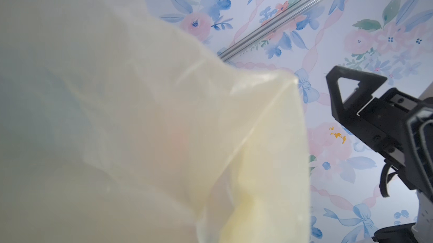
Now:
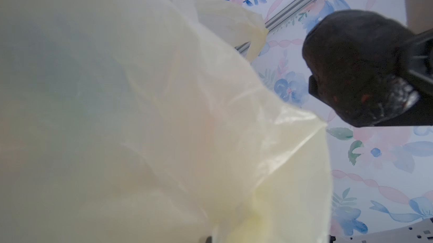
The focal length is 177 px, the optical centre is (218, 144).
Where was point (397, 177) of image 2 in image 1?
[343, 187]
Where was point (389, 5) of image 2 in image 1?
[332, 42]
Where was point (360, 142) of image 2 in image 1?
[314, 156]
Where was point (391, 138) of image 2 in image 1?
[337, 153]
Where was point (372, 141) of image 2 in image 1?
[323, 156]
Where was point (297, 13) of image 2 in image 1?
[260, 40]
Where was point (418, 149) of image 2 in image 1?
[357, 163]
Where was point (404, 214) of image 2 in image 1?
[349, 219]
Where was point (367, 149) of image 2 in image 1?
[319, 162]
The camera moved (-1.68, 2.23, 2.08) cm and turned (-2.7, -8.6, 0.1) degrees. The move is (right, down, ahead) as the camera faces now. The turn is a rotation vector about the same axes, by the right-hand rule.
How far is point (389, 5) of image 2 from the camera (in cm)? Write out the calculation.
Same point in image 1: (332, 42)
Lens distortion: small, but non-square pixels can throw off triangulation
Depth by eye ≈ 59.3 cm
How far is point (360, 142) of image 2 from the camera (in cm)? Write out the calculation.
Same point in image 1: (314, 156)
Lens distortion: small
Corrected for the turn = (314, 156) rotated by (2.7, 8.6, -0.1) degrees = (351, 148)
Parallax in x = 351 - 360 = -9 px, too small to triangulate
Depth by eye ≈ 65.8 cm
